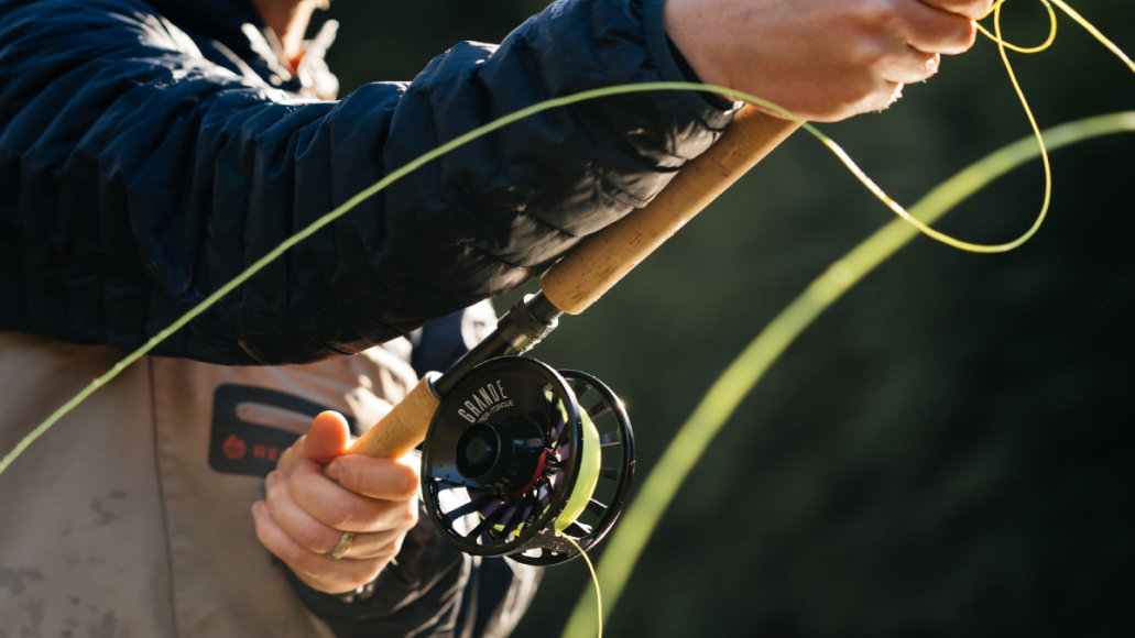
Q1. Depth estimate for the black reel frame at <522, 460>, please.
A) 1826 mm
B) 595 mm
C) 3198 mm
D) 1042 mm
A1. B)

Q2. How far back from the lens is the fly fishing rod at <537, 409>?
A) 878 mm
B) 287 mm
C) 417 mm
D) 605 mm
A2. D)

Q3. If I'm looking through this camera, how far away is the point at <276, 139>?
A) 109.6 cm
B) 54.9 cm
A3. B)

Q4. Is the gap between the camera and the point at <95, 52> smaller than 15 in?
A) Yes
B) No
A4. B)

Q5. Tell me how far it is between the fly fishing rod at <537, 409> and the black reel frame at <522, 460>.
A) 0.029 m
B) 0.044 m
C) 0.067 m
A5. A)

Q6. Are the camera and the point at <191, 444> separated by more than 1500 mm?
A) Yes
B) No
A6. B)

